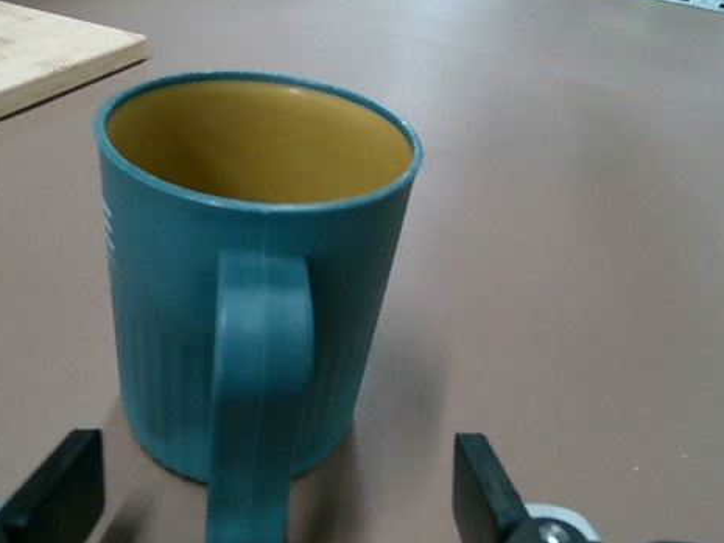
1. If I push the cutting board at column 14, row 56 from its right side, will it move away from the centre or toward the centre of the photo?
away from the centre
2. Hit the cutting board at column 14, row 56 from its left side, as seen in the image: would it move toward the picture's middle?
yes
